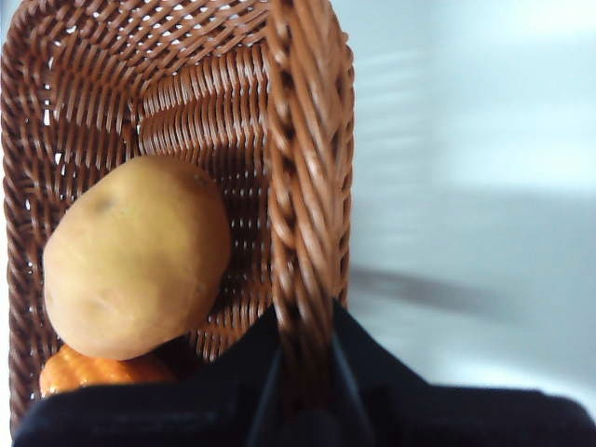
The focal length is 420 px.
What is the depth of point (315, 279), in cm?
12.0
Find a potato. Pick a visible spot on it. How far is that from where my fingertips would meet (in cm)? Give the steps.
Where the fingertips would meet: pixel (305, 303), depth ≈ 13.4 cm
Potato: pixel (135, 256), depth ≈ 16.5 cm
Forward = object depth − fingertip depth = 16.5 − 13.4 = 3.1 cm
Right of the fingertips ≈ -6.6 cm
Down from the fingertips ≈ -1.2 cm
Total distance = √(forward² + right² + down²) = √(3.1² + (-6.6)² + (-1.2)²) = 7.4 cm
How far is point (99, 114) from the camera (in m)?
0.247
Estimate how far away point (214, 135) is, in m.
0.219
